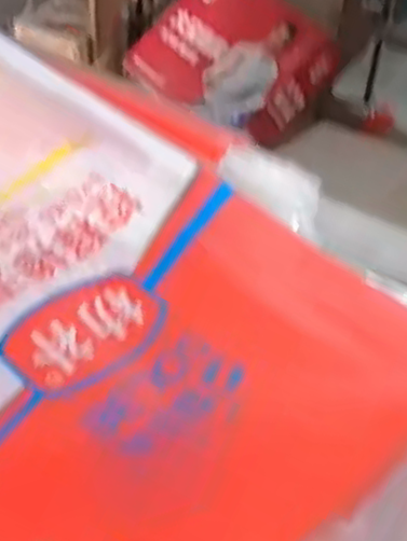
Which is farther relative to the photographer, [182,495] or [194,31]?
[194,31]

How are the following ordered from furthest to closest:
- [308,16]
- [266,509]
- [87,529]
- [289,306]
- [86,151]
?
[308,16] > [86,151] > [289,306] > [266,509] > [87,529]

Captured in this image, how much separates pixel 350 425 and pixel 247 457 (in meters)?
0.094

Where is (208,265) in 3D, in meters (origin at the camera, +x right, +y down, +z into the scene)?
(0.005, -0.005, 0.672)

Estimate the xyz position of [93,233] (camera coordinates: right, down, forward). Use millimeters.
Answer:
(-98, -34, 694)

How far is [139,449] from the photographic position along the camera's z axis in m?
0.564

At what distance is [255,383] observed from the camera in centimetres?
63.6

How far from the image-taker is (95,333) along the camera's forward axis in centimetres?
62.0

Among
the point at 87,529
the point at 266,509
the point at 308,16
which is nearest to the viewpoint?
the point at 87,529

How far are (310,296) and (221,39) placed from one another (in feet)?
3.872

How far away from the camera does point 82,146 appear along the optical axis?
76.1cm

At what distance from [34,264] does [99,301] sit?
0.230ft

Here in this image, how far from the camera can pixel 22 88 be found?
0.800 m

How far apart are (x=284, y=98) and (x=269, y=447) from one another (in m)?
1.100

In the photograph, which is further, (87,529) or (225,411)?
(225,411)

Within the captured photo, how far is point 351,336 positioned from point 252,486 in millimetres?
159

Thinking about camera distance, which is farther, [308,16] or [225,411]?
[308,16]

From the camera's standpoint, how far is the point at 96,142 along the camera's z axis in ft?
2.520

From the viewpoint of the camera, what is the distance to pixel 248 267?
67.7 centimetres

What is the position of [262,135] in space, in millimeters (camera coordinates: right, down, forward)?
(127, -289, 1604)

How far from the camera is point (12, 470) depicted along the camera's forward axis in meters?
0.539

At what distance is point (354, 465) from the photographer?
61.6cm

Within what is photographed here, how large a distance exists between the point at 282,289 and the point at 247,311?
1.59 inches
